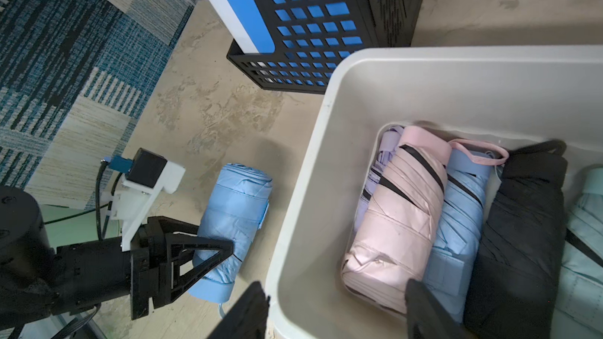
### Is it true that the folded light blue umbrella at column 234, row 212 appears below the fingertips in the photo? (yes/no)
no

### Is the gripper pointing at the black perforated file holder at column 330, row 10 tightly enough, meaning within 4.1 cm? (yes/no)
no

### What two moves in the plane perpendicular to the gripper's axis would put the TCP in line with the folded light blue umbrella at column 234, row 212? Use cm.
left by 12.9 cm; down by 11.3 cm

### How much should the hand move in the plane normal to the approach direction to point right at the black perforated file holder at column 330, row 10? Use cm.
left by 0.7 cm; up by 9.6 cm

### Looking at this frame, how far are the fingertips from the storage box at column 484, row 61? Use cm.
17.6 cm

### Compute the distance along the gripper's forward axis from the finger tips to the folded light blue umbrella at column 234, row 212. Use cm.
18.8 cm

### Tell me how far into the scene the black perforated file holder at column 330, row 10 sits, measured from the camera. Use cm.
24.0 cm

